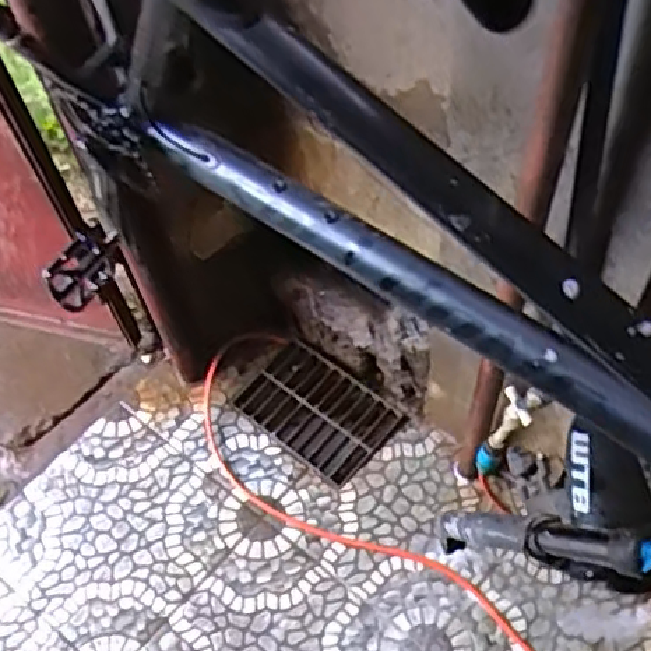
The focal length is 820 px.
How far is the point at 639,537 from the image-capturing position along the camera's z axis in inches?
24.94

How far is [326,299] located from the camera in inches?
64.10

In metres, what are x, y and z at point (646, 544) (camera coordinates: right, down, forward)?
(0.255, 0.175, 0.620)

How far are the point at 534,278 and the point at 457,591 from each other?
1.027 meters

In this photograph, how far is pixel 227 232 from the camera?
146.3 cm

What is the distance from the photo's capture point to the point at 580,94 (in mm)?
772

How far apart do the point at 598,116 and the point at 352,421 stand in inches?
37.26

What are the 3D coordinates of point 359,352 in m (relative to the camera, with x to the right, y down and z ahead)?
(0.072, 0.066, 1.684)

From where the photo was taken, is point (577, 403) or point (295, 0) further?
point (295, 0)

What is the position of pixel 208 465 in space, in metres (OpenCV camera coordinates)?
(-0.229, 0.285, 1.597)

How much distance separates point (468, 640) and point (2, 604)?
33.76 inches

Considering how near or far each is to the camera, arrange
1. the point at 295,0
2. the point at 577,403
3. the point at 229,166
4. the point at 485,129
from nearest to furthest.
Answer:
1. the point at 577,403
2. the point at 229,166
3. the point at 485,129
4. the point at 295,0

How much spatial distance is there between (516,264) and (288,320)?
1163mm

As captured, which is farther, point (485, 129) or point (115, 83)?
point (485, 129)

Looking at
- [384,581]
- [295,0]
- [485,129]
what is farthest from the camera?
[384,581]

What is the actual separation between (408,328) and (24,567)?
32.99 inches

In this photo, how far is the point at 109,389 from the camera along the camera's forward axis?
171.0 cm

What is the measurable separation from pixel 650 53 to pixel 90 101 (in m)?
0.515

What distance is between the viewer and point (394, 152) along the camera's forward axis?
0.573m

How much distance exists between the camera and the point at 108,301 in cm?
165.3

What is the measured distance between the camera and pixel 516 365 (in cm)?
65.4

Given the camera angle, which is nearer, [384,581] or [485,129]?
[485,129]

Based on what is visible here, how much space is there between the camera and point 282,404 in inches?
65.78
